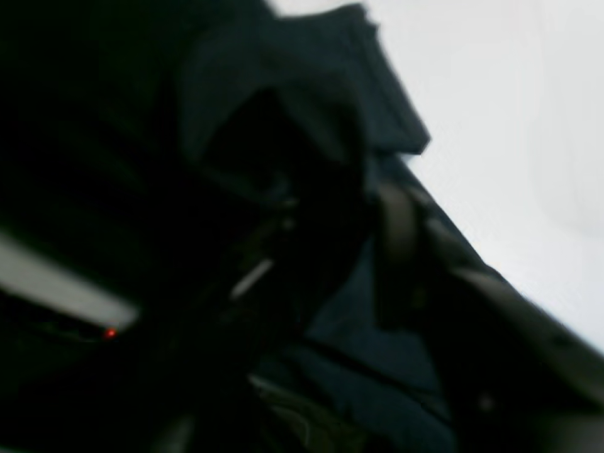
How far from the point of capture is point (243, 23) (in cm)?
16.2

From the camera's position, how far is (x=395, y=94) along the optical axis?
0.696ft

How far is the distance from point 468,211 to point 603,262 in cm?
30.3

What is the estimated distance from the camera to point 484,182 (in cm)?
26.9

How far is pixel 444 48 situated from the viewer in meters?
0.246

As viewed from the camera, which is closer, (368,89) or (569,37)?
(368,89)

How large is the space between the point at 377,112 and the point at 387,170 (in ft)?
0.115

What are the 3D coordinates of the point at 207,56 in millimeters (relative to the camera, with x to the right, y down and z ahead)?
(-39, -73, 153)

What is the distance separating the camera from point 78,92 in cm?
13.4

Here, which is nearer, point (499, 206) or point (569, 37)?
point (499, 206)

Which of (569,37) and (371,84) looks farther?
(569,37)

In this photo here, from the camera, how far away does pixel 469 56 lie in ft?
0.855

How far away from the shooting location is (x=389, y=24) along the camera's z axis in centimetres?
21.9

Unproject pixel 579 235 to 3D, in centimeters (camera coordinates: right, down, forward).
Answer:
(32.7, 1.1, 36.1)

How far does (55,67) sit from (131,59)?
0.024 m

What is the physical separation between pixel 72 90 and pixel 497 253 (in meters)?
0.299

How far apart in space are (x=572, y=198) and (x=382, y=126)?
0.989 feet

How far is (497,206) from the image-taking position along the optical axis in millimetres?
279

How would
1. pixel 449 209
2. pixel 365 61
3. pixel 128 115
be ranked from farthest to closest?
pixel 449 209 > pixel 365 61 > pixel 128 115

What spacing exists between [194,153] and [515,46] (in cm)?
31.4

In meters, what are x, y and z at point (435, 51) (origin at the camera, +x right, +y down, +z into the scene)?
(0.098, -0.129, 0.240)

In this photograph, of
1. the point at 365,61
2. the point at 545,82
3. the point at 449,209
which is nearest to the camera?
the point at 365,61

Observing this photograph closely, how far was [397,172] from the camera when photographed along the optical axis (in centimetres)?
21.4
